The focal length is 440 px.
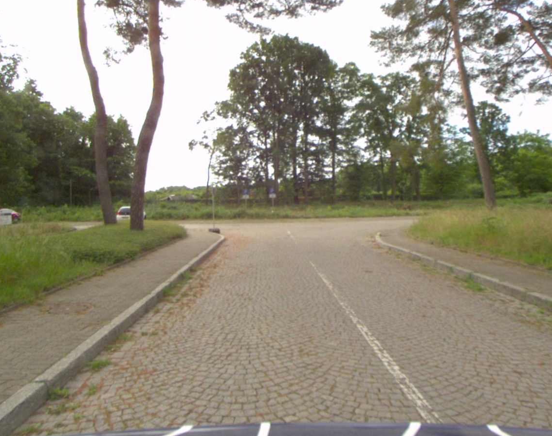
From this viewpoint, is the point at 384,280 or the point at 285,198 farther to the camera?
the point at 285,198

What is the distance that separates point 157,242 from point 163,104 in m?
5.18

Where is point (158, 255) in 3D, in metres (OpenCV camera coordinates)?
(-3.62, 1.15, 13.56)

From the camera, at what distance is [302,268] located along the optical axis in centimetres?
1123

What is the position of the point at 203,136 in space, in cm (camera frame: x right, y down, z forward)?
(-1280, -1422, 7673)

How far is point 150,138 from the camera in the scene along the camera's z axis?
16150mm

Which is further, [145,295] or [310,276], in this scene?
[310,276]

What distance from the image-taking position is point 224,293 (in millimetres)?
8534

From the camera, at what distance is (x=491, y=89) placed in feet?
102

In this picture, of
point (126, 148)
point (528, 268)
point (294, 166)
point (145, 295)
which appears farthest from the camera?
point (294, 166)

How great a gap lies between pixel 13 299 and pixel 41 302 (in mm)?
458

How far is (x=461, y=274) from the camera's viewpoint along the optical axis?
9688 mm

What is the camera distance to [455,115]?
3162 centimetres

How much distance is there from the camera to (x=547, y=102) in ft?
97.6

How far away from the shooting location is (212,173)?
71.4m

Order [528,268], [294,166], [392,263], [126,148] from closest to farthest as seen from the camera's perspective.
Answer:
1. [528,268]
2. [392,263]
3. [126,148]
4. [294,166]

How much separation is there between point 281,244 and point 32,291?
36.9 feet

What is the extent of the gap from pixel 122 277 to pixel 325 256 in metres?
6.30

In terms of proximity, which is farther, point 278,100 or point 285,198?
point 285,198

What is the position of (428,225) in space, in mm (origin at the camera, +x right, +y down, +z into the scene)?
(6336, 287, 18728)

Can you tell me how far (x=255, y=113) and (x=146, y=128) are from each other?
178 feet

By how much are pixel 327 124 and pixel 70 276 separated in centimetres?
6496

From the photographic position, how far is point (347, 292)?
27.4ft
